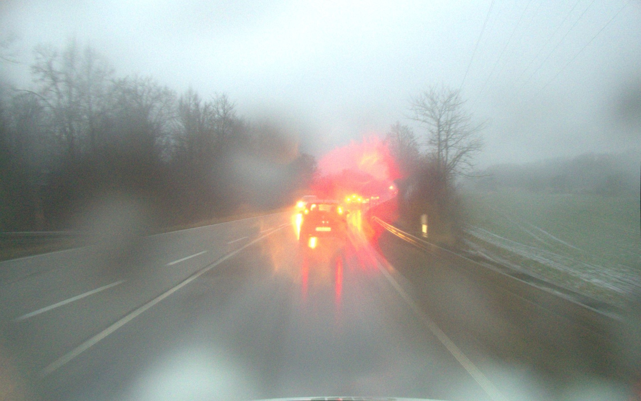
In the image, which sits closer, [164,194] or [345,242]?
[345,242]

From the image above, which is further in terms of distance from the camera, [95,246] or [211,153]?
[211,153]

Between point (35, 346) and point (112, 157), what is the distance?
25.1 metres

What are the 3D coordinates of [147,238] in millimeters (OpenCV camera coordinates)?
(-6768, 1489, 20425)

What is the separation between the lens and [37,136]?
27.5 metres

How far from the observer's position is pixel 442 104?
29.8m

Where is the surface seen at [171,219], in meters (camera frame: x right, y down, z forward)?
(-9.86, 1.33, 34.48)

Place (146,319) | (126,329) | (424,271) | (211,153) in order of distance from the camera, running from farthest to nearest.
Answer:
(211,153), (424,271), (146,319), (126,329)

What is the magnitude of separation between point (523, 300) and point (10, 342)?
586 centimetres

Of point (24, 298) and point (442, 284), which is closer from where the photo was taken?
point (24, 298)

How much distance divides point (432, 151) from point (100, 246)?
1836 cm

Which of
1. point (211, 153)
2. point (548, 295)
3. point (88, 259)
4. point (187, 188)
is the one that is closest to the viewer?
point (548, 295)

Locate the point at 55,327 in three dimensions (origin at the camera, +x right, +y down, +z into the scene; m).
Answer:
(-3.16, 1.46, 6.33)

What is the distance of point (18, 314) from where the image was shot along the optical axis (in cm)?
694

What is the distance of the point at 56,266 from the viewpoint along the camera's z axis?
11678 mm

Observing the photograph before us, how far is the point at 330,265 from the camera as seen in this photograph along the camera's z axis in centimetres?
1722

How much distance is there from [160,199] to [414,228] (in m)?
22.7

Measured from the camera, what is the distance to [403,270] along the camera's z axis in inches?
471

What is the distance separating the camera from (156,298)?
26.7 feet

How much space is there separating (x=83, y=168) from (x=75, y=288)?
18042 mm

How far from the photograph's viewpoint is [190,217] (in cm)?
3910

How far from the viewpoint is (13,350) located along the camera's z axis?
5.51 m

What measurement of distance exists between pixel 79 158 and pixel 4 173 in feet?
10.9
